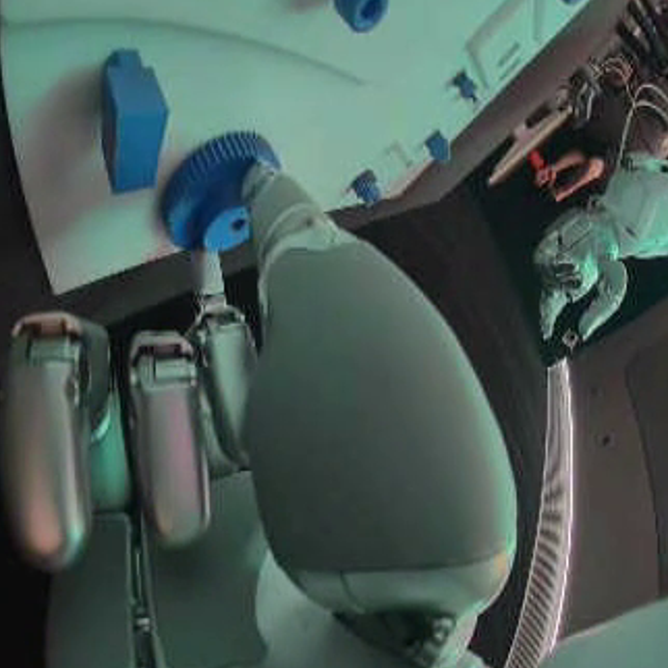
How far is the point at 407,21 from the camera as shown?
0.086m

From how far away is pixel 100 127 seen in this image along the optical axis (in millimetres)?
54

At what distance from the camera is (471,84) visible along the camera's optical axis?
16.8 centimetres

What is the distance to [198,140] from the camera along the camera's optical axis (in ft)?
0.287

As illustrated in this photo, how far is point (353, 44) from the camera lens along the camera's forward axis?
81 mm

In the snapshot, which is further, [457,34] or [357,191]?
[357,191]

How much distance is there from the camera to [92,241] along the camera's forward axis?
88 mm

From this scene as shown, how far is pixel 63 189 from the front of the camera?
0.193 ft

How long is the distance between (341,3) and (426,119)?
0.624 ft

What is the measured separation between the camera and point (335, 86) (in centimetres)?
11.1

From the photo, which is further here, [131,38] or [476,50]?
[476,50]

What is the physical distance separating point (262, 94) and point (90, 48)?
0.065 meters

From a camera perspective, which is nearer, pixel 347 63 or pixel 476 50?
pixel 347 63

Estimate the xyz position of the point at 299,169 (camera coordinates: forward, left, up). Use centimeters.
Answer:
(15.9, 1.9, 8.1)

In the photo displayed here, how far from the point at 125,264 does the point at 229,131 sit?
8.2 cm

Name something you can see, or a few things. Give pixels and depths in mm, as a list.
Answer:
- blue block (133, 119): 41 mm
- wheel (218, 189): 103 mm

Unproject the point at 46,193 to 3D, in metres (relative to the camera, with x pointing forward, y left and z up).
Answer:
(0.054, 0.092, 0.036)

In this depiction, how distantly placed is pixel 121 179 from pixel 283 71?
7.0 centimetres
